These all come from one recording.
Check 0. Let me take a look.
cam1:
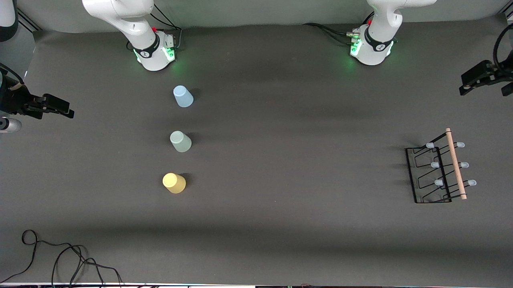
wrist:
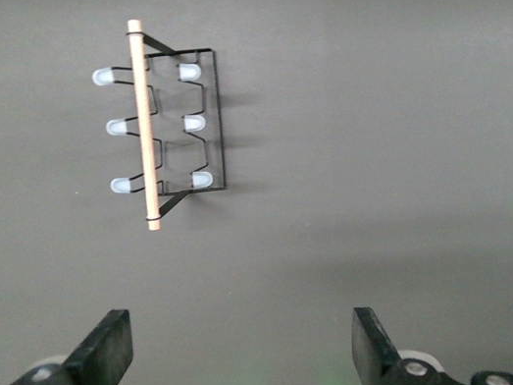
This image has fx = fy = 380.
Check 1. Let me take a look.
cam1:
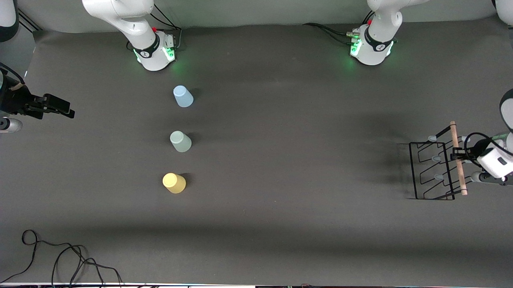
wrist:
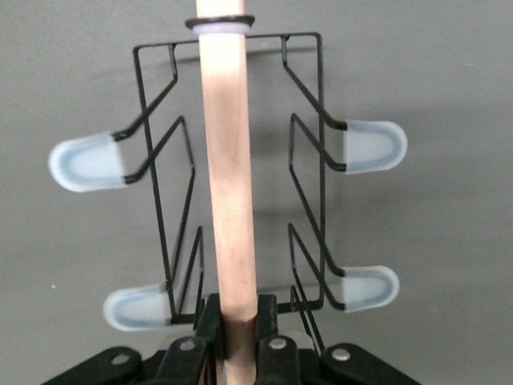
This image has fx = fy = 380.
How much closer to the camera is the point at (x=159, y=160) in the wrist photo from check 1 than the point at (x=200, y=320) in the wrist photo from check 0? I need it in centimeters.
34.6
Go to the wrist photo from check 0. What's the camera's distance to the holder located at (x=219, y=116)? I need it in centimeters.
62.5
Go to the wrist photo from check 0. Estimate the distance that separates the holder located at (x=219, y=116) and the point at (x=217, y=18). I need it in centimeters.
15.1
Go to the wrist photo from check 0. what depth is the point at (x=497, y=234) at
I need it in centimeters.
63.9
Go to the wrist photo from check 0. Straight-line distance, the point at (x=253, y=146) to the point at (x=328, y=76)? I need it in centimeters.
16.5
